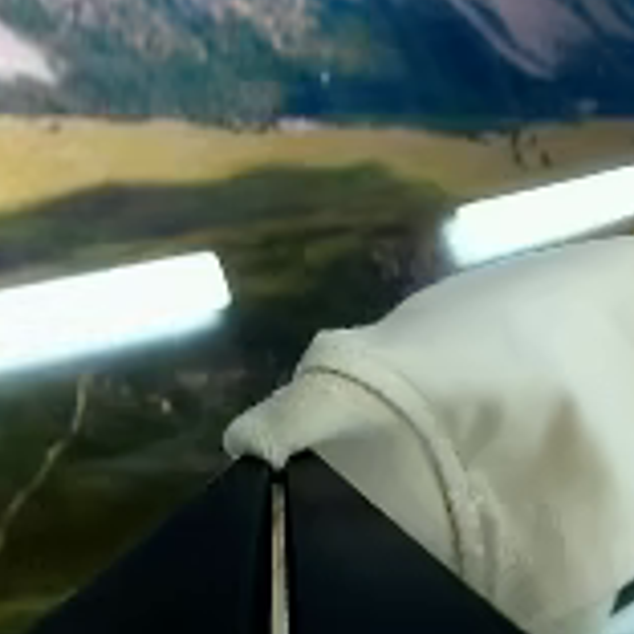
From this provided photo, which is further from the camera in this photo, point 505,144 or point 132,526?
point 505,144

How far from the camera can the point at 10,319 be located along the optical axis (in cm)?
49.5

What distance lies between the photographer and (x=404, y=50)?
71.2cm

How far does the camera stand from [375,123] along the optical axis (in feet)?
2.219

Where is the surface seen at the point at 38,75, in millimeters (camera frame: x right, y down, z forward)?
(-158, -137, 547)

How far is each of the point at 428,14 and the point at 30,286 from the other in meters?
0.393

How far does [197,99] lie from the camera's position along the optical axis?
23.65 inches

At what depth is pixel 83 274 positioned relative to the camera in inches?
20.58

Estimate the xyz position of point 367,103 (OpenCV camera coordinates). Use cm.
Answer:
(3.5, -14.7, 67.6)

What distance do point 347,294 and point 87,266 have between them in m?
0.171

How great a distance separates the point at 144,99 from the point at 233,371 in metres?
0.173

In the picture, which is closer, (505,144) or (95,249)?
(95,249)

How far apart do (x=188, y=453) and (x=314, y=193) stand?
0.195m

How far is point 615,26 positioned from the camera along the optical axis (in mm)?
871

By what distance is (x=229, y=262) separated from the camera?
577 millimetres

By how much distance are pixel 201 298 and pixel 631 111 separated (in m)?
0.467

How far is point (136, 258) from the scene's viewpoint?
21.37 inches

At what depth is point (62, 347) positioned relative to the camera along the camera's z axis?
0.506 meters

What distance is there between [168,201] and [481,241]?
0.240 m

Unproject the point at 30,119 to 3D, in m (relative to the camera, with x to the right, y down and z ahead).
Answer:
(-0.159, -0.110, 0.537)
